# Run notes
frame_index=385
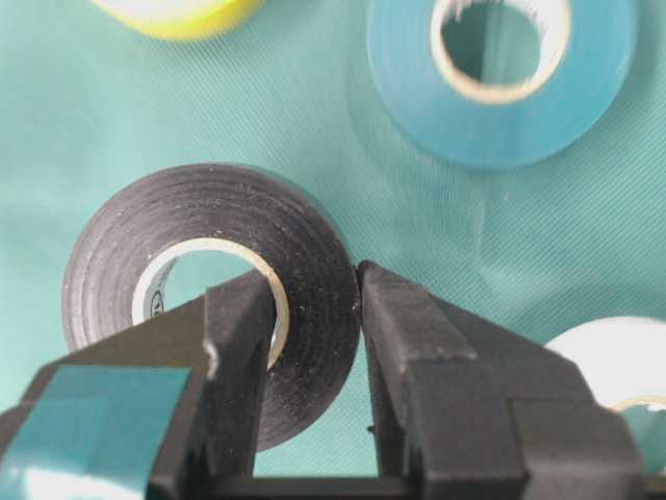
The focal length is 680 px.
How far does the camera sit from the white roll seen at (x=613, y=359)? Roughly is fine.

19cm

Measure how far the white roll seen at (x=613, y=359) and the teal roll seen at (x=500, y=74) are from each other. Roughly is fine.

9cm

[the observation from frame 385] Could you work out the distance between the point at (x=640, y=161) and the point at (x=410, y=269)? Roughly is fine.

8cm

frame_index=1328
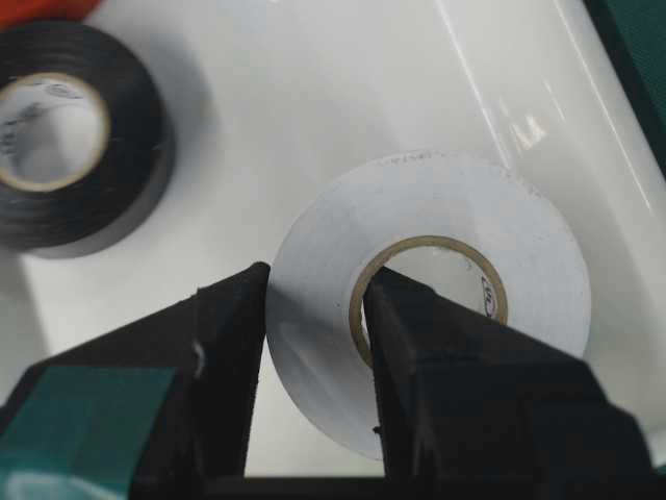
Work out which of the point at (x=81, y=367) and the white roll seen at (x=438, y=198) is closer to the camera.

The point at (x=81, y=367)

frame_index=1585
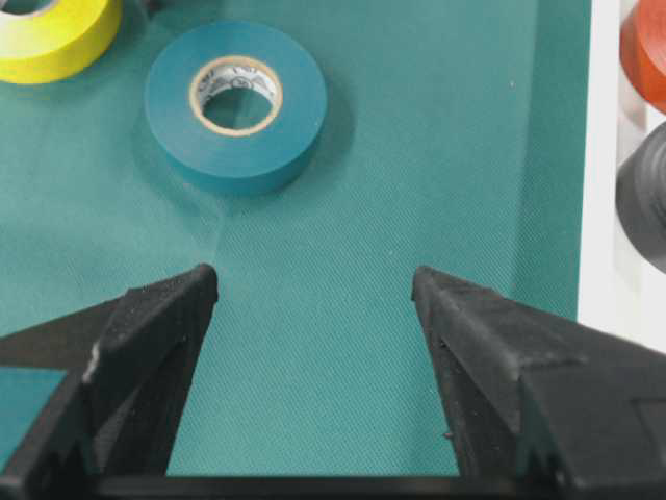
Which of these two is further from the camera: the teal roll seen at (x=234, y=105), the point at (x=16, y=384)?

The teal roll seen at (x=234, y=105)

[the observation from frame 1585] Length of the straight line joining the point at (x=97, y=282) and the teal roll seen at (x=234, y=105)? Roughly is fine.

9cm

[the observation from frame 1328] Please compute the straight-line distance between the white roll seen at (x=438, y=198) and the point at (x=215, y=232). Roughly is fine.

9cm

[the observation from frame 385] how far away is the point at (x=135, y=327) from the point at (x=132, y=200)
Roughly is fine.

6cm

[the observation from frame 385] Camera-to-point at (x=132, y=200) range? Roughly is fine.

15cm

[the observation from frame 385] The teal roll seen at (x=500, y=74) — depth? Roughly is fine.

20cm

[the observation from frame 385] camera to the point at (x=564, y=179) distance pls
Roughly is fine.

20cm

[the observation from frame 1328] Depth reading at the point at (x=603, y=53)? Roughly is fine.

20cm

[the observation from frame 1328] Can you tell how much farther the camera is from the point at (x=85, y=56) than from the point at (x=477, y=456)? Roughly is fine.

13cm

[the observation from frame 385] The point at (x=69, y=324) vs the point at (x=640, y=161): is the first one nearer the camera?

Yep

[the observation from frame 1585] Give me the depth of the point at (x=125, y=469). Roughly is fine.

11cm

